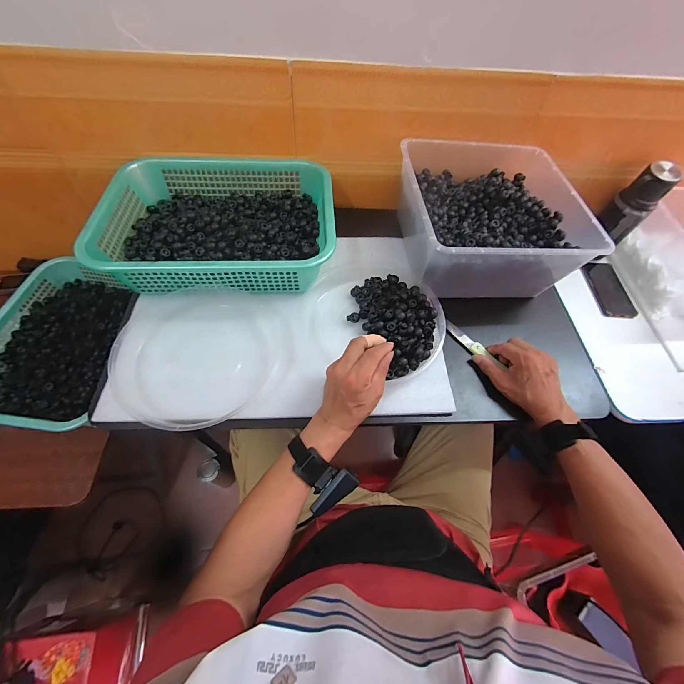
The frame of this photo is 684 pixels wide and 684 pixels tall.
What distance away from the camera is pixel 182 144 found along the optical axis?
58.4 centimetres

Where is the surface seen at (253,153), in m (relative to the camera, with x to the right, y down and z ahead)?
(-0.171, -0.365, 0.599)

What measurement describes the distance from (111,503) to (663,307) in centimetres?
163.6

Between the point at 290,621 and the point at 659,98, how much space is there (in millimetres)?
937

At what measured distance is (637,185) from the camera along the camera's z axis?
66.3 cm

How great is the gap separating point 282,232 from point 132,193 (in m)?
0.30

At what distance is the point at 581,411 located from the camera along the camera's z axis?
49.8 centimetres

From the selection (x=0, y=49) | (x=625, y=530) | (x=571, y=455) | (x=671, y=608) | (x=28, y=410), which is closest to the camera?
(x=671, y=608)

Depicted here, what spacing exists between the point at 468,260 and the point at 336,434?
1.088 ft

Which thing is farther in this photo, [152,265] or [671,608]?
[152,265]

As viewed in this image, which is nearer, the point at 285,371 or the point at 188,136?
the point at 285,371

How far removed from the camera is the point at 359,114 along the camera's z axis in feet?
1.90

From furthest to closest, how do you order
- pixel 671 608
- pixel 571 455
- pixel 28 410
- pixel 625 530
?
pixel 28 410, pixel 571 455, pixel 625 530, pixel 671 608

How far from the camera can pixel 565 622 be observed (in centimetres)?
53.8

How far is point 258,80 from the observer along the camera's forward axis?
50.9cm

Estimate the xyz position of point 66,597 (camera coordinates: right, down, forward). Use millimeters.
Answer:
(-763, 707, 859)

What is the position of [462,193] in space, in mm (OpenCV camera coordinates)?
(235, -289, 604)

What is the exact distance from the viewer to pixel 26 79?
491 millimetres

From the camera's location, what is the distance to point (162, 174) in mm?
615

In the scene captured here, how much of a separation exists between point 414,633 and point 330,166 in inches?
28.60

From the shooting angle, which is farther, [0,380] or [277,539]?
[0,380]

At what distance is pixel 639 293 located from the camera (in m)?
0.76

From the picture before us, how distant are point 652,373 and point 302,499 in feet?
2.62
